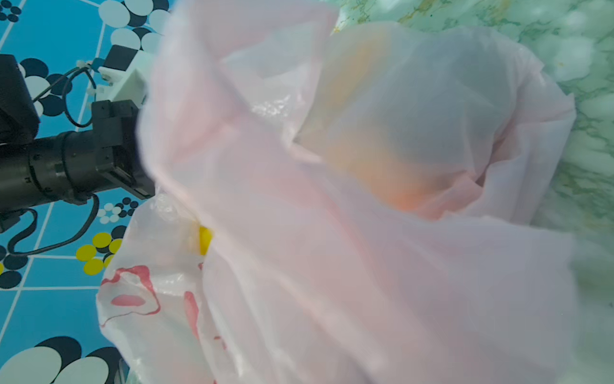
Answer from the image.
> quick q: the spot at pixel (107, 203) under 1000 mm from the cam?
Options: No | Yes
Yes
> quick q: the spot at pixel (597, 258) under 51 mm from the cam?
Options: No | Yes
No
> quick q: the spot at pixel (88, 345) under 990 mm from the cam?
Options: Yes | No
Yes
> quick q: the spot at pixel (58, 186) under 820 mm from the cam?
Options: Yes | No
Yes
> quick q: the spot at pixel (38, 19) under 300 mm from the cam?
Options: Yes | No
No
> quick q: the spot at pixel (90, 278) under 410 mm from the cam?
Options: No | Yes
No
